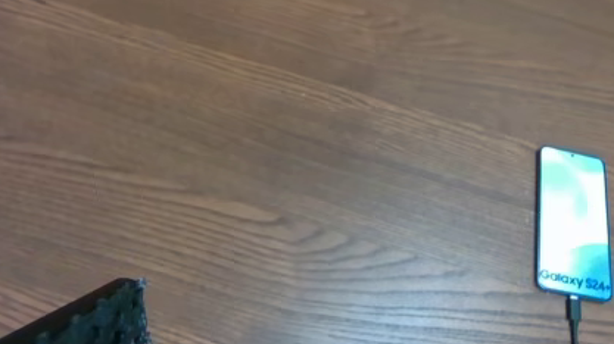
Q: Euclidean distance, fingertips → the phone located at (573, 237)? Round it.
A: 44 cm away.
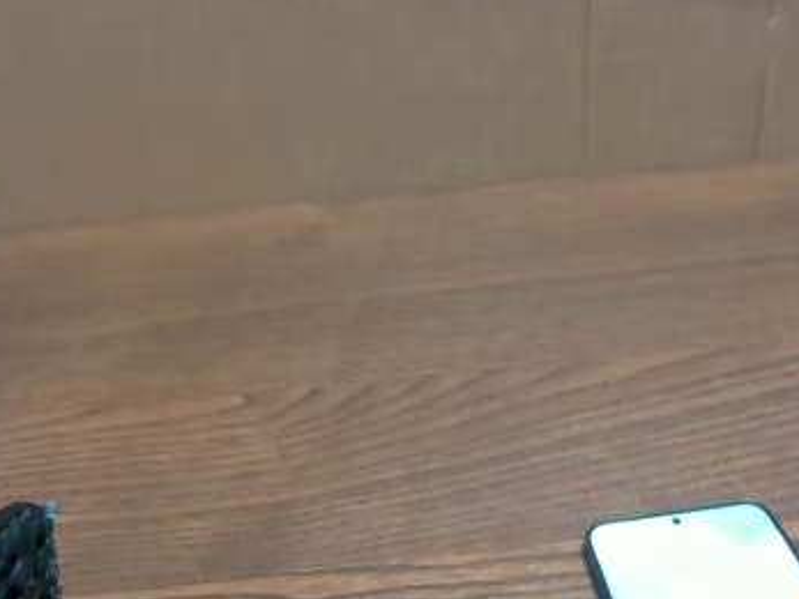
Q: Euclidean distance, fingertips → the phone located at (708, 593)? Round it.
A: 22 cm away.
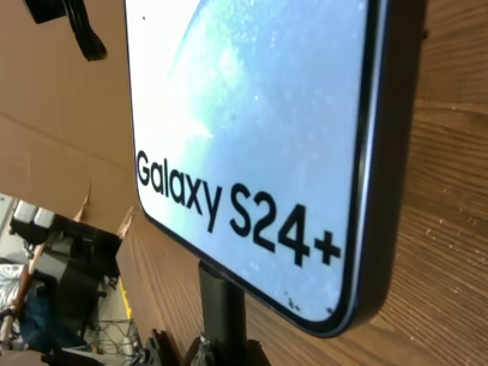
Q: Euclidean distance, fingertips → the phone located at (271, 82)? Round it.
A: 7 cm away.
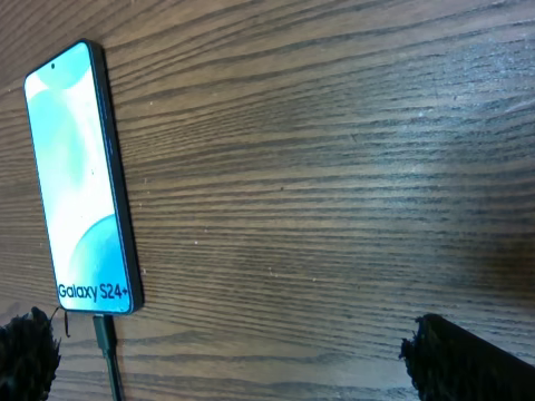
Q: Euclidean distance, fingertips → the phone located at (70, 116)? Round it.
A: 18 cm away.
